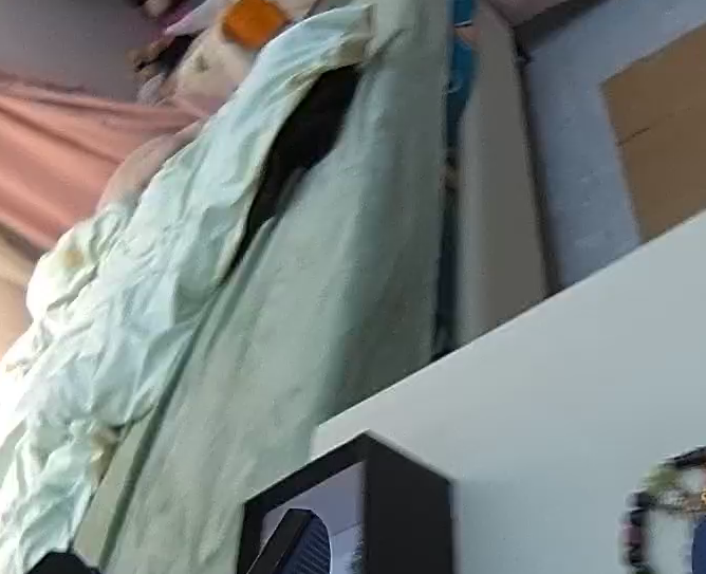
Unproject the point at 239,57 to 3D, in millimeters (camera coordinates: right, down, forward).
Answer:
(-351, -658, 1795)

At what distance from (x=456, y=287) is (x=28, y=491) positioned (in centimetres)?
84.9

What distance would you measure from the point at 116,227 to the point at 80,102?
687mm

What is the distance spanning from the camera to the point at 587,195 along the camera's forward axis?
1.088m

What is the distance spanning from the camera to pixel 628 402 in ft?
0.824

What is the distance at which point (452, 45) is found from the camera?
1.109m

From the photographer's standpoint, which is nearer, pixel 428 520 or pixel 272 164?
pixel 428 520

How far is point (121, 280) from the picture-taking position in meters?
1.265

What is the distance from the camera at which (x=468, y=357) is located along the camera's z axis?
0.355m

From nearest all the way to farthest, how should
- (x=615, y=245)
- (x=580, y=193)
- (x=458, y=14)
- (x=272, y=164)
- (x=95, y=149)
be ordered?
(x=272, y=164) → (x=615, y=245) → (x=580, y=193) → (x=458, y=14) → (x=95, y=149)

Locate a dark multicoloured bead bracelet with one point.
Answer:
[656, 556]

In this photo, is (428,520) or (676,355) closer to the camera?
(676,355)

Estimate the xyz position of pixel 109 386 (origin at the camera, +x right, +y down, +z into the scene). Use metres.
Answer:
(-0.345, 0.128, 0.860)

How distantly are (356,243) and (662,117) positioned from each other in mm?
730

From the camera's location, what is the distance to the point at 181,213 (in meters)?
1.252

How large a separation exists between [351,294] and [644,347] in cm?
33.6

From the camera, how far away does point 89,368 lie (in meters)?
0.908

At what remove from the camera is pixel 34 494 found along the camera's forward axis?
956 millimetres
